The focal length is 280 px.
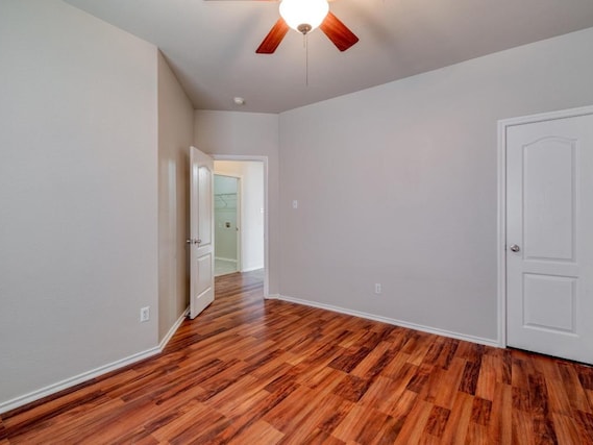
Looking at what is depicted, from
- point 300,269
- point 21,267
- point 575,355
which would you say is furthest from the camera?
point 300,269

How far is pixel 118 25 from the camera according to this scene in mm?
2208

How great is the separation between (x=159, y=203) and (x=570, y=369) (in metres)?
3.69

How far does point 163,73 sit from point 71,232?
1630 mm

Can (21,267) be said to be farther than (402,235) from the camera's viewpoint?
No

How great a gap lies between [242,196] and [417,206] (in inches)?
158

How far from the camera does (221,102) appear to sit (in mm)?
3640

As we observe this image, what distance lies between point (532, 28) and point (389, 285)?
2585 millimetres

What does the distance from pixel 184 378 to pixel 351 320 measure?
1.89 metres

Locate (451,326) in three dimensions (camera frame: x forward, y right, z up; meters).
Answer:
(2.77, 1.57, -1.05)

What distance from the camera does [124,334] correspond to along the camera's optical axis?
2.31 metres

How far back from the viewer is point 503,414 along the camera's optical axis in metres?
1.69

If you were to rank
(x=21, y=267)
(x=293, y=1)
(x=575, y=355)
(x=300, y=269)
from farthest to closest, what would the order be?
(x=300, y=269) > (x=575, y=355) > (x=21, y=267) > (x=293, y=1)

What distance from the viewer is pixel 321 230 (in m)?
3.71

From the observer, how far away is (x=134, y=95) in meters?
2.36

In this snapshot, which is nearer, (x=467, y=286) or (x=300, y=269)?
(x=467, y=286)

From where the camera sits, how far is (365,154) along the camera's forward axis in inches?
130

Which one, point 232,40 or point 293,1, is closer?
point 293,1

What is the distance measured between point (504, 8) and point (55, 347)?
395 cm

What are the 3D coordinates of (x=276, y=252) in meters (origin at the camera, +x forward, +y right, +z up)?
(4.09, -0.28, -0.44)

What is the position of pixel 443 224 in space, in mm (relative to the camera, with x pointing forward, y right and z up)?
(2801, 1500, -22)

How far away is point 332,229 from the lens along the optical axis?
11.8 ft

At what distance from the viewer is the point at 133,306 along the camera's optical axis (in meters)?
2.37
